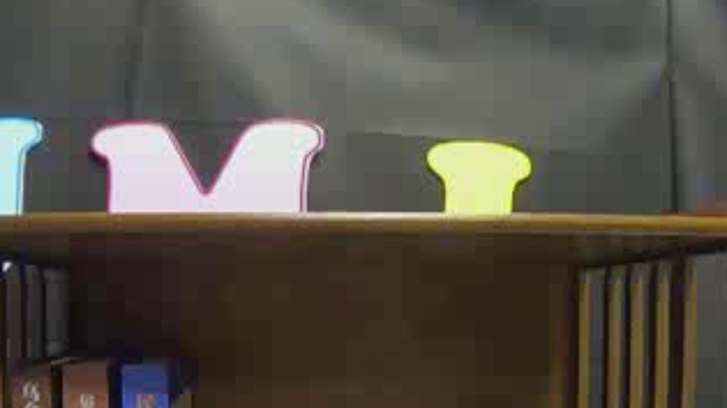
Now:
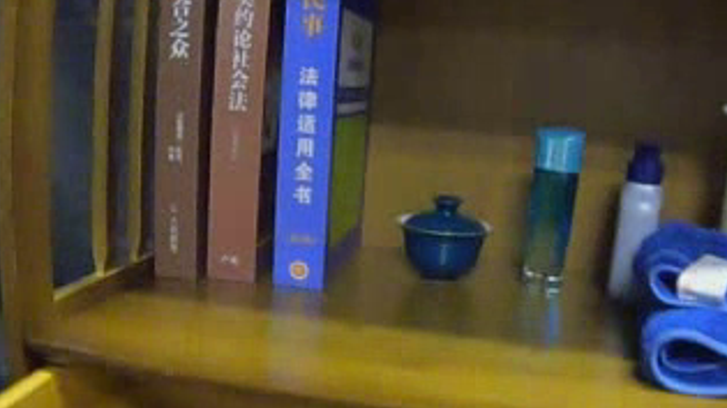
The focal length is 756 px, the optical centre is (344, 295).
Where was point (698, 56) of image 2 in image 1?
[473, 376]
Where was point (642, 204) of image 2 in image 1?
out of view
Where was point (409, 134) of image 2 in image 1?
out of view
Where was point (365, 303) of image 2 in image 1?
out of view
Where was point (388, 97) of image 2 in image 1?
out of view
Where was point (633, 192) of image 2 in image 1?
out of view
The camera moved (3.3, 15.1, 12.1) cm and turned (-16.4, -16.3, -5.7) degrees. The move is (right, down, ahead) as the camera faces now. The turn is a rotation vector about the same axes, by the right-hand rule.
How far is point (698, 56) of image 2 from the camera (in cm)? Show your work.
In image 1: (473, 376)
Lens distortion: too large to triangulate
Depth ≈ 59.1 cm
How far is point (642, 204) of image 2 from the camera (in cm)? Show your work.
In image 1: out of view, so can't triangulate
Depth ≈ 54.9 cm
